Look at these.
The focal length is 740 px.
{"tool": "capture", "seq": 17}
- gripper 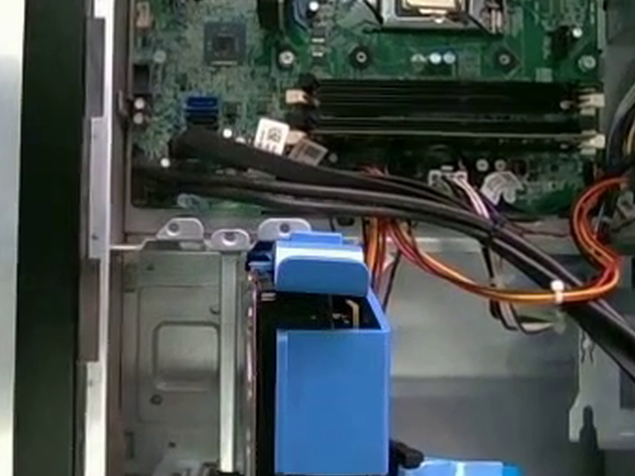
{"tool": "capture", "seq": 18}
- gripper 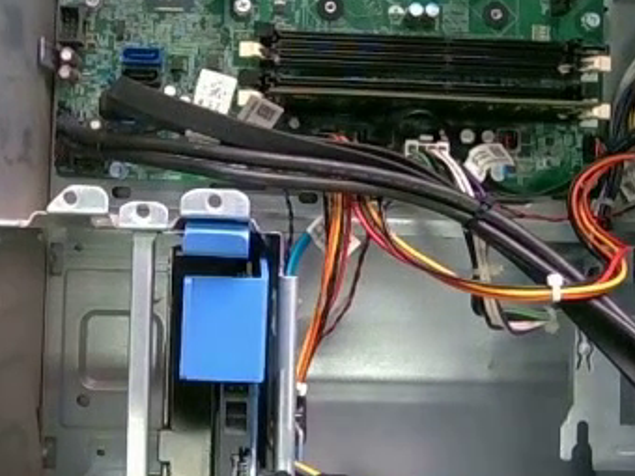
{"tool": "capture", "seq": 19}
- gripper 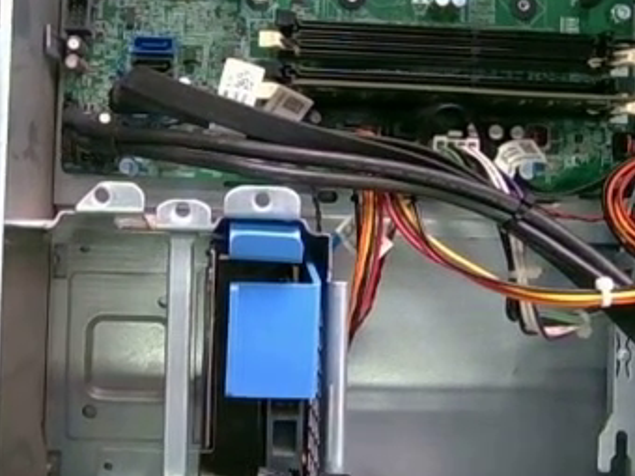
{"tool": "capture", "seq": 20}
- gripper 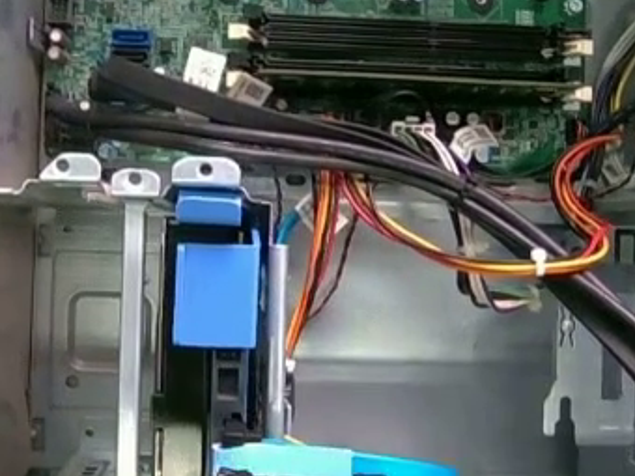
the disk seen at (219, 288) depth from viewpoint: 19 centimetres.
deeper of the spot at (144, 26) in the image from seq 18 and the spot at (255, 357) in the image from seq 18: The spot at (144, 26) in the image from seq 18.
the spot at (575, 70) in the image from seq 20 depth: 33 centimetres.
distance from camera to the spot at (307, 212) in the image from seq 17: 31 centimetres.
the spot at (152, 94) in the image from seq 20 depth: 26 centimetres.
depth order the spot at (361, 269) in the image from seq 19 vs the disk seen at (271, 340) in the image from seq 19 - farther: The spot at (361, 269) in the image from seq 19.
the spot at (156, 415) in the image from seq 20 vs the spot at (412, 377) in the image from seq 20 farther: The spot at (412, 377) in the image from seq 20.
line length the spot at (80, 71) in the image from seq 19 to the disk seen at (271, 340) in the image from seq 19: 18 centimetres.
